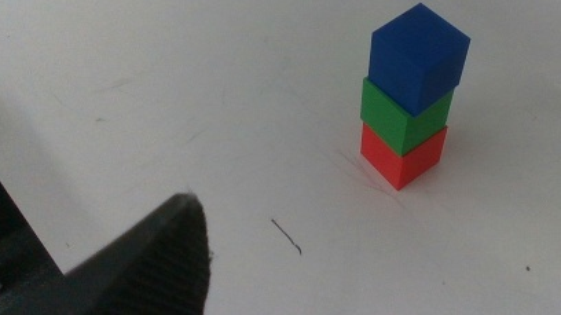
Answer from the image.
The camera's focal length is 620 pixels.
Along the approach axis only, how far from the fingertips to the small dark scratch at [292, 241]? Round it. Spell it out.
Thirty-one centimetres.

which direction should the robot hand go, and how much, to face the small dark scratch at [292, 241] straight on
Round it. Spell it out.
Left by six centimetres; down by twenty-three centimetres.

